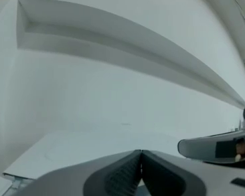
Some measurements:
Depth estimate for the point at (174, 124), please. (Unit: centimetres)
58.3 centimetres
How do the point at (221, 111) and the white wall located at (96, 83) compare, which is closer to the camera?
the white wall located at (96, 83)
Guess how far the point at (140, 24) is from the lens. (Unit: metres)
0.374 metres
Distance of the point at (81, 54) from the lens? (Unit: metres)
0.439 metres
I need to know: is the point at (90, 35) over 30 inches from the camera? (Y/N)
N
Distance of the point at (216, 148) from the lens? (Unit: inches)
2.9 inches
